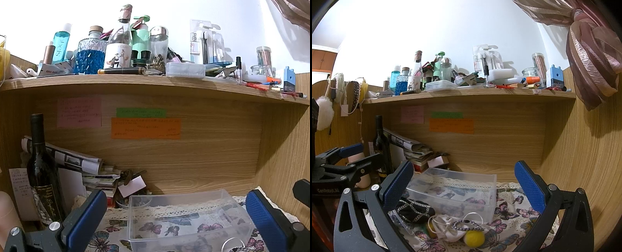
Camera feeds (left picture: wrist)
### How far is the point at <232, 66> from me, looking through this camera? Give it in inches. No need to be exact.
approx. 10in

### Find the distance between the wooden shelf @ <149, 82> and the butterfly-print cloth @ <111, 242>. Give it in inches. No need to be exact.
approx. 13in

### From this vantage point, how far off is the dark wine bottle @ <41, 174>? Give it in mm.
approx. 254mm

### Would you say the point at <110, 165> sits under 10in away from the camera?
no

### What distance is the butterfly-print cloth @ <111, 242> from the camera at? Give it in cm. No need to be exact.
approx. 29cm

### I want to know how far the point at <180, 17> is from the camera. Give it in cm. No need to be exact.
approx. 48cm

